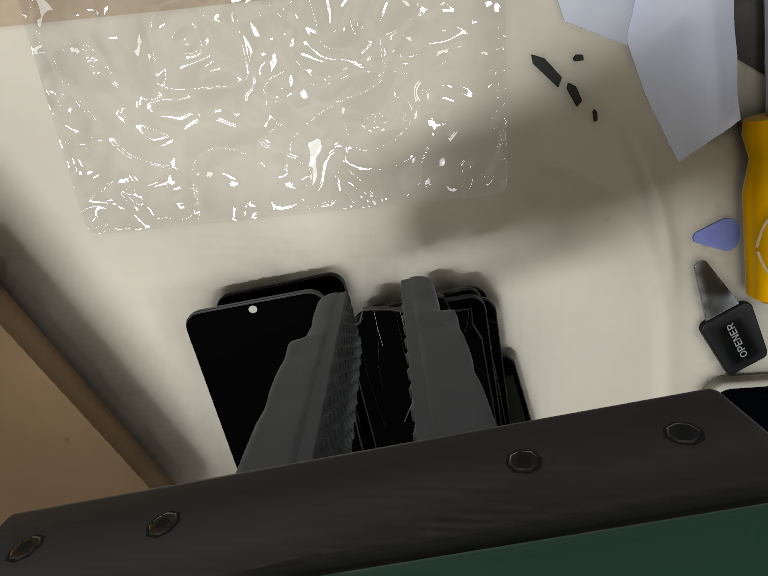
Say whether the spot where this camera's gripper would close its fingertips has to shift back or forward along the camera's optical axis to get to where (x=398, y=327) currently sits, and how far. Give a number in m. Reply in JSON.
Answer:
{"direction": "forward", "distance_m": 0.061}

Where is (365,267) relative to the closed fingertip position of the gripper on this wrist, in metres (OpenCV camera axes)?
(-0.009, -0.021, 0.081)

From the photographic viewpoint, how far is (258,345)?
9.81 inches

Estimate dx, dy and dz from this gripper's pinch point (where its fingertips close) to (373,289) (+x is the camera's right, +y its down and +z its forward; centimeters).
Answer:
(-0.4, -0.9, 8.5)

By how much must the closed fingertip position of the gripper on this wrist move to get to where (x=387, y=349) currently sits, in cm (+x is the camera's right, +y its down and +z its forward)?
(0.3, 2.1, 6.5)

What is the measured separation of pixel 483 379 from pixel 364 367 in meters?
0.06

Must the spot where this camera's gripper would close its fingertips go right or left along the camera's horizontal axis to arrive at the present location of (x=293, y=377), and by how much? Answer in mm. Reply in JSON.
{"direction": "left", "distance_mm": 22}

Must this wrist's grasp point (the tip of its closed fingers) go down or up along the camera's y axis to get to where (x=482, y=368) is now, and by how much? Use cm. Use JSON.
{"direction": "down", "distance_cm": 3.2}

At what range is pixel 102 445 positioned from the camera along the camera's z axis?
0.25 meters

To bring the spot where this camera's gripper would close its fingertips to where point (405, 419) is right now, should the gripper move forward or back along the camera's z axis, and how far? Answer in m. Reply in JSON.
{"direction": "forward", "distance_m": 0.080}

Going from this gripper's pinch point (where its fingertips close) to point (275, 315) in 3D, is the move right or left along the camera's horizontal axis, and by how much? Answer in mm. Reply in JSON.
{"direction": "left", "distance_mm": 52}

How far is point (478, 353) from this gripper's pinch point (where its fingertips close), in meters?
0.09

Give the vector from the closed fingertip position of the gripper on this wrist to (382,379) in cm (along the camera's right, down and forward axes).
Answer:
(0.1, 3.8, 7.1)

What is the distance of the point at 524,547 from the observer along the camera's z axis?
0.175ft

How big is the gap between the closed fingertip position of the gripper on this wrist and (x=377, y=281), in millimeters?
85

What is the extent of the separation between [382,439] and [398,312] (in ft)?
0.25

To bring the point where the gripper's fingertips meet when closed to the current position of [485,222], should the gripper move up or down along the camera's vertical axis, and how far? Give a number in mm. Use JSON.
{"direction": "up", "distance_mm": 44}

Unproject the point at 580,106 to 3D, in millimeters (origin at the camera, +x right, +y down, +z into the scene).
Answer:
(95, -88, 239)

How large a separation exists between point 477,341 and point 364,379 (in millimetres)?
61

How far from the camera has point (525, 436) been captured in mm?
70
